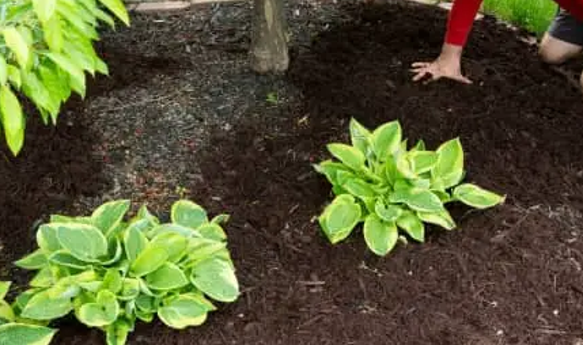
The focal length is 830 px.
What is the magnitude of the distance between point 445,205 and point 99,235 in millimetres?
1271

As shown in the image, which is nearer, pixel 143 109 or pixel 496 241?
pixel 496 241

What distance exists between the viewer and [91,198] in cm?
297

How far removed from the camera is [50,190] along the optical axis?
2.97m

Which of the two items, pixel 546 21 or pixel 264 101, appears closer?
pixel 264 101

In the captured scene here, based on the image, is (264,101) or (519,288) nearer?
(519,288)

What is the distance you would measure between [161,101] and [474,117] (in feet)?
4.29

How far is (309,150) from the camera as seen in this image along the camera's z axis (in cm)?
323

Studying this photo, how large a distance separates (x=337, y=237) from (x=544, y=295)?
68 cm

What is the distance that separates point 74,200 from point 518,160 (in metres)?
1.66

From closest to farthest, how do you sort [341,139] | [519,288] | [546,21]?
[519,288] < [341,139] < [546,21]

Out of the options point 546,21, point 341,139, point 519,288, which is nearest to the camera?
point 519,288

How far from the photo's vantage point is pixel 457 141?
2.94 metres

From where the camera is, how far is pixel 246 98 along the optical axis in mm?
3566

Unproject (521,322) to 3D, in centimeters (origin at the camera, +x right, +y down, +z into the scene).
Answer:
(70, 46, 254)

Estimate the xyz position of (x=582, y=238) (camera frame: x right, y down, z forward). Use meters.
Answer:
(1.01, 0.23, 2.89)

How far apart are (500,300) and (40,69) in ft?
5.13

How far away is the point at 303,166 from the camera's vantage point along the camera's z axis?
10.3 ft

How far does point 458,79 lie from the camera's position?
3.66 meters

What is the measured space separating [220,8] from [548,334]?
8.47 ft

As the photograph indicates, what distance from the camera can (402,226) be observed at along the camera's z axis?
274 centimetres

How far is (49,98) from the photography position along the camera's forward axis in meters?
1.81

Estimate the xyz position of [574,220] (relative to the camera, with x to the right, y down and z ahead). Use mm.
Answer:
(1004, 172, 2966)
